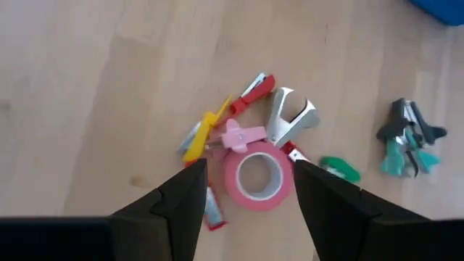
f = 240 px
After rotating the picture a whole turn, is the pink tape on the right or left of the teal-grey remover at column 408, row 136?
left
Seen from the camera, is the motion right or left when the hand shifts sideways from where the pink stapler is to where the teal-grey remover at column 408, row 136 is?
right
